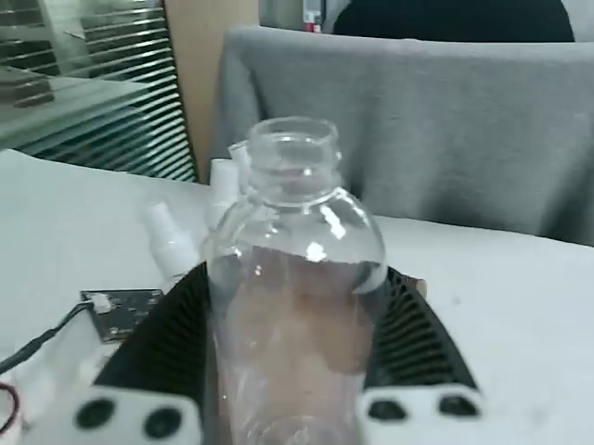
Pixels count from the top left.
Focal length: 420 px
Input: Camera-to-point at (507,210) range, in m?
Output: 0.425 meters
Input: Camera-to-point at (213,14) range, in m?
Output: 0.971 meters
Input: Camera-to-point at (234,129) range, in m?
Output: 0.494 meters
Input: Camera-to-point at (561,409) range, in m?
Output: 0.278 meters
Input: Camera-to-point at (83,224) range, in m?
Output: 0.483 meters
